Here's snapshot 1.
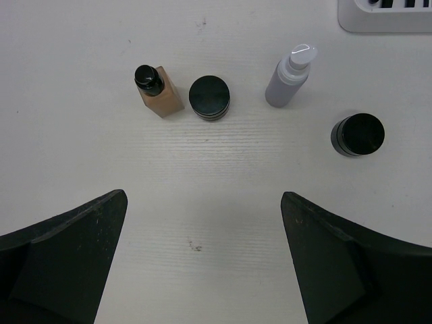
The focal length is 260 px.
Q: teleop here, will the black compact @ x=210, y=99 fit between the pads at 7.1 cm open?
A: yes
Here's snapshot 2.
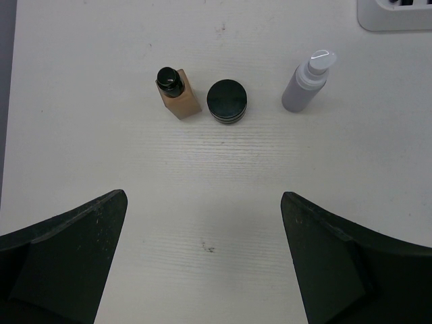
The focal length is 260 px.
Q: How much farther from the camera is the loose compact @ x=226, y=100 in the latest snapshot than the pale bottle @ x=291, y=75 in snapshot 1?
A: 6.1 cm
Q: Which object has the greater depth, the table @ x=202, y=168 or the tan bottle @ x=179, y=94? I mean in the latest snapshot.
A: the table
